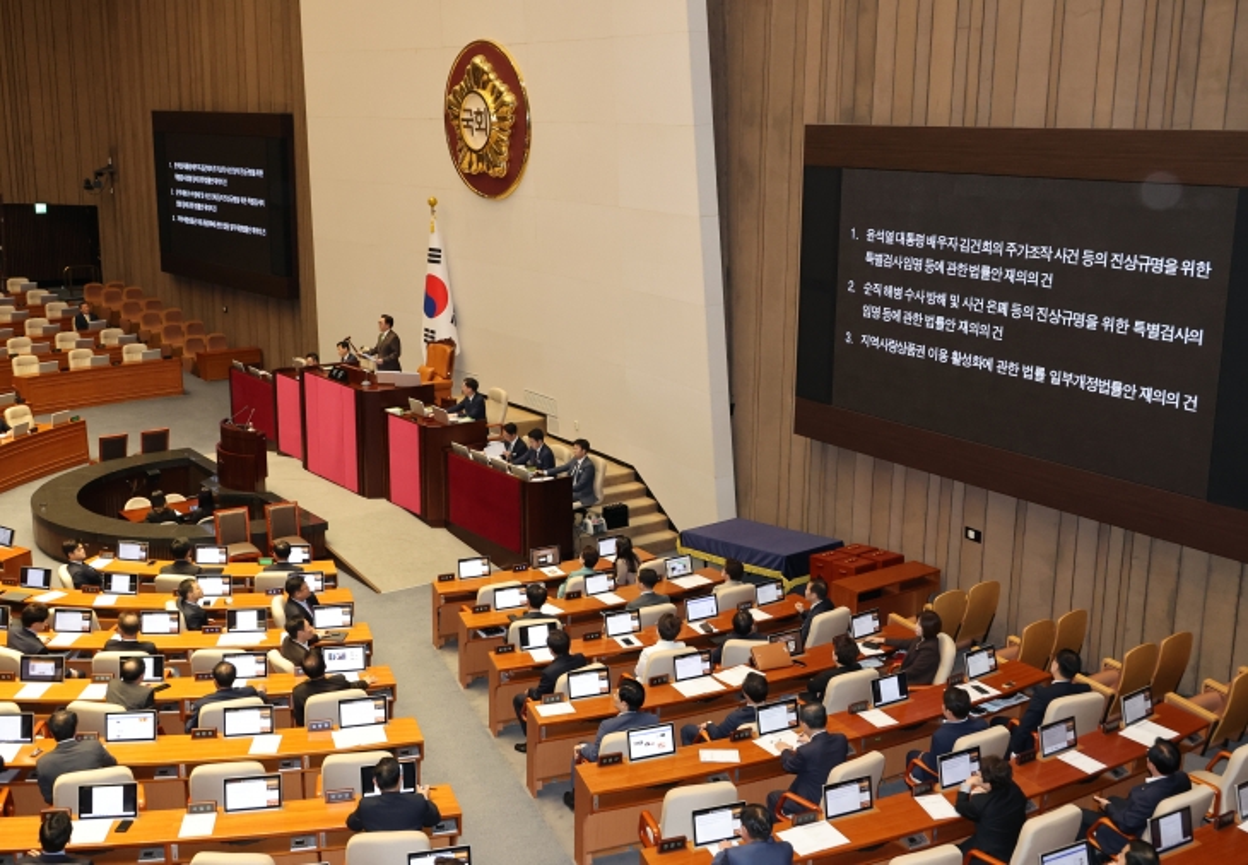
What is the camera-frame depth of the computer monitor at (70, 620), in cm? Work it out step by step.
Opposite edges: (53, 620), (91, 621)
Physical size parallel to the image plane: about 32.6 cm
Size in pixels = sqrt((91 - 53)^2 + (621 - 620)^2) = 38 px
Focal length: about 1350 px
Depth = focal length * physical size / size in pixels = 1350 * 32.6 / 38 = 1158.2 cm
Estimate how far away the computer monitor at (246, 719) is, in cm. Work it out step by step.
Opposite edges: (224, 722), (274, 719)
Physical size parallel to the image plane: about 35.3 cm
Size in pixels = sqrt((274 - 224)^2 + (722 - 719)^2) = 50 px
Depth = focal length * physical size / size in pixels = 1350 * 35.3 / 50 = 953.1 cm
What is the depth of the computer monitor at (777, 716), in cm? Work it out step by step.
Opposite edges: (756, 721), (797, 712)
Physical size parallel to the image plane: about 29.3 cm
Size in pixels = sqrt((797 - 756)^2 + (721 - 712)^2) = 42 px
Depth = focal length * physical size / size in pixels = 1350 * 29.3 / 42 = 941.8 cm
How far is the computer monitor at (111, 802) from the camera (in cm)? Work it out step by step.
Opposite edges: (78, 801), (137, 800)
Physical size parallel to the image plane: about 35.7 cm
Size in pixels = sqrt((137 - 78)^2 + (801 - 800)^2) = 59 px
Depth = focal length * physical size / size in pixels = 1350 * 35.7 / 59 = 816.9 cm
